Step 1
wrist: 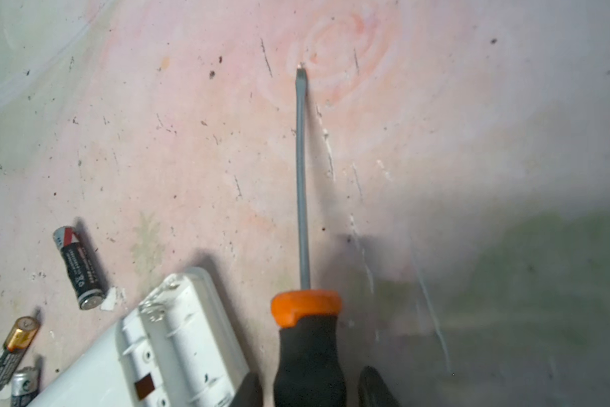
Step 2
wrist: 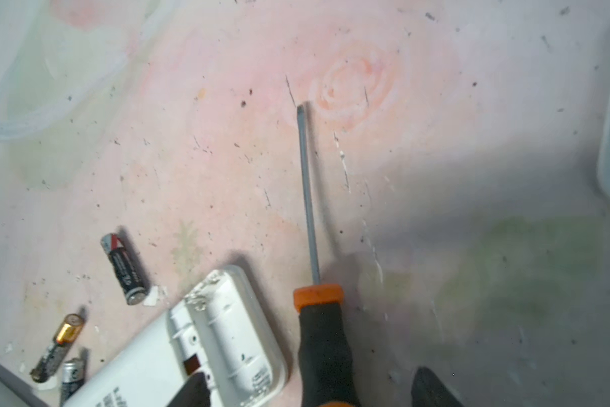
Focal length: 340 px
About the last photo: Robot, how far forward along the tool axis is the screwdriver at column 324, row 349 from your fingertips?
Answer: Looking down the gripper's axis, the fingertips are behind the screwdriver at column 324, row 349 by 2.0 cm.
